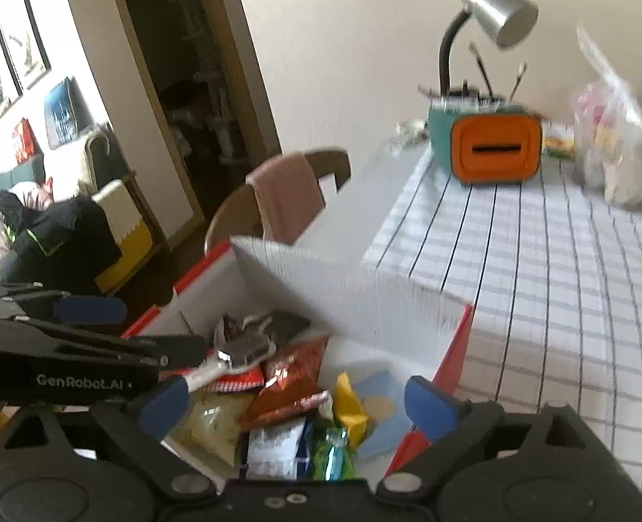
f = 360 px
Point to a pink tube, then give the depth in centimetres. No pink tube in view
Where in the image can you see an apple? Not in the image
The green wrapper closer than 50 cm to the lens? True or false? True
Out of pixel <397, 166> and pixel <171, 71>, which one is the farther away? Pixel <171, 71>
